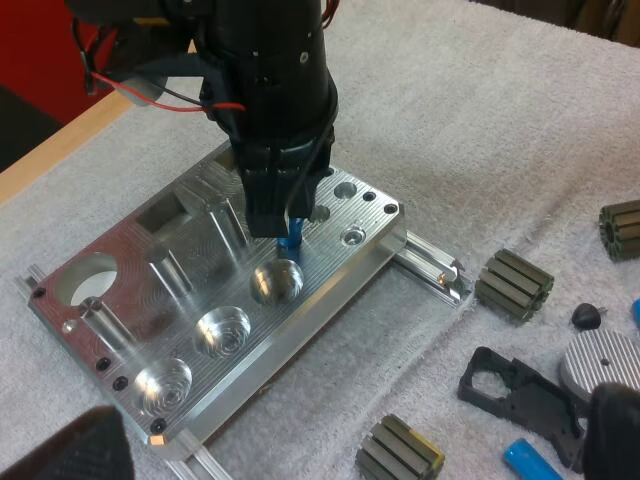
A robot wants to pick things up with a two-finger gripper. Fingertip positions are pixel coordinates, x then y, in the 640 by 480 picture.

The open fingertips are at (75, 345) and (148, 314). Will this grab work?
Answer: Yes

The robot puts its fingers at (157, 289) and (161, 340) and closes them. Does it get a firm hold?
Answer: No

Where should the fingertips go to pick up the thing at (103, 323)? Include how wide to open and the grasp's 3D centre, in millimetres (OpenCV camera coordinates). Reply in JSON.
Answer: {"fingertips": [[88, 351], [135, 310]], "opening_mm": 39, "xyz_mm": [-148, 53, 411]}

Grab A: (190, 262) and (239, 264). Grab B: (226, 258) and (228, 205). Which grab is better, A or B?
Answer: B

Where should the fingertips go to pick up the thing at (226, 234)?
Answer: [[198, 253], [259, 208]]

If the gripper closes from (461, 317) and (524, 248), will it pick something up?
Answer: Yes

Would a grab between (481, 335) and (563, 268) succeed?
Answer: Yes

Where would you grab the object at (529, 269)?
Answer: [[466, 292], [559, 290]]

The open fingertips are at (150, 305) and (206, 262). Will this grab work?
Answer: Yes

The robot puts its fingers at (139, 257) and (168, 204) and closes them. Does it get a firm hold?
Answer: No

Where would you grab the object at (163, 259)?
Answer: [[151, 294], [198, 263]]

